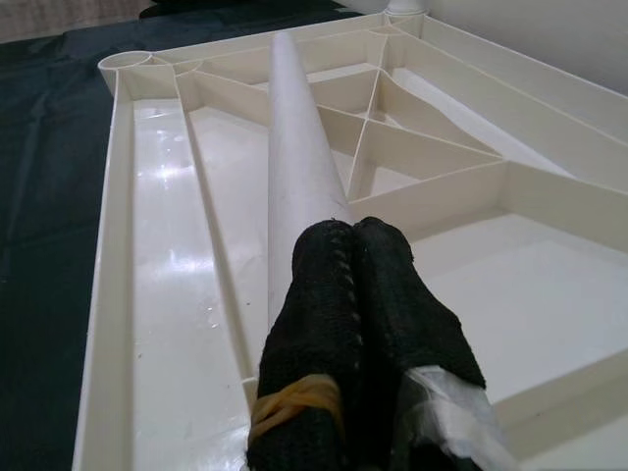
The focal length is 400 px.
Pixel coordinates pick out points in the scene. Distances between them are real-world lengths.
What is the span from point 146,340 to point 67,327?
2.47 inches

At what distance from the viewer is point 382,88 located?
30.2 cm

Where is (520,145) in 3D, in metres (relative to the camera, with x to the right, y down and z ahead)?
(0.140, -0.058, 0.269)

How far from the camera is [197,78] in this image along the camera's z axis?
1.054 ft

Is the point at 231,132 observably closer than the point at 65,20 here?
Yes

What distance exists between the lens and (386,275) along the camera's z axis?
69 millimetres

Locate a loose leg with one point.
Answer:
(299, 167)

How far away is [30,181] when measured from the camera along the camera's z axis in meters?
0.35

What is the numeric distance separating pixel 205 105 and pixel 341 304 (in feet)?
1.02

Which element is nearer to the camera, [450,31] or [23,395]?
[23,395]

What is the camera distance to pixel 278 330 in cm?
6.4

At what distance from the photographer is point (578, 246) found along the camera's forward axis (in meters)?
0.20

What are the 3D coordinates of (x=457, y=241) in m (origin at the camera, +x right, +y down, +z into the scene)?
(0.071, 0.005, 0.197)

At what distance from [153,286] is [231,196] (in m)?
0.07

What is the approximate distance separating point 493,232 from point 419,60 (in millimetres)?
233

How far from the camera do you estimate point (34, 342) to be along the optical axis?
0.686ft

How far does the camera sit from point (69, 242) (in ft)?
0.88

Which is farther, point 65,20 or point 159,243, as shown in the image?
point 65,20
